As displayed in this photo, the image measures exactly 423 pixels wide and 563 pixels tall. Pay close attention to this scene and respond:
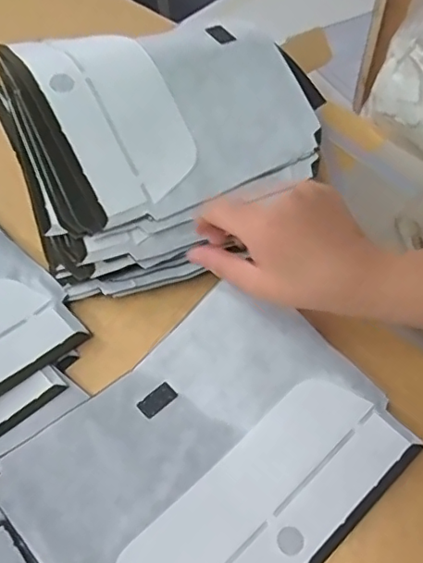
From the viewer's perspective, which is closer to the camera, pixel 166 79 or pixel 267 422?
pixel 267 422

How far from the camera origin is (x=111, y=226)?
435mm

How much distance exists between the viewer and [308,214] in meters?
0.35

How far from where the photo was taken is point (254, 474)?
0.38 meters

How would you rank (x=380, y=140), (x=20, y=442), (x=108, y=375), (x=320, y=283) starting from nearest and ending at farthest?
(x=320, y=283) → (x=20, y=442) → (x=108, y=375) → (x=380, y=140)

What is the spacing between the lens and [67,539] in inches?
14.11

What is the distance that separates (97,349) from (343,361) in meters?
0.20

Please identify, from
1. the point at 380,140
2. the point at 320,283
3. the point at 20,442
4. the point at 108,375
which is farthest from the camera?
the point at 380,140

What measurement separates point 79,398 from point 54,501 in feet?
0.26

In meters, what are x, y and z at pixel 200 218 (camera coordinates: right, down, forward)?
(-0.007, -0.042, 0.376)

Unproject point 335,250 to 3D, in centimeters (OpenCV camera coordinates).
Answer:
(8.1, -2.0, 35.3)

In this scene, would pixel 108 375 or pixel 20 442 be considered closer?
pixel 20 442

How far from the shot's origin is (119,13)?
717 mm

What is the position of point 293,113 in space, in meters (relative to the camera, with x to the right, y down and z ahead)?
(0.069, -0.139, 0.458)

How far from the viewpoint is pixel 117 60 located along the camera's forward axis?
0.45 m

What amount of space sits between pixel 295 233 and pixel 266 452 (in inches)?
6.32

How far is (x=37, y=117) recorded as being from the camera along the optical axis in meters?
0.43

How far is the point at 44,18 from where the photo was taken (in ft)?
2.25

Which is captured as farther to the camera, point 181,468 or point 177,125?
point 177,125

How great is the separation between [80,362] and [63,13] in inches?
18.66

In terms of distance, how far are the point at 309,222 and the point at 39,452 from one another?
0.25m

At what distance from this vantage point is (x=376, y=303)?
1.161ft

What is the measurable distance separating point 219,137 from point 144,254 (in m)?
0.11
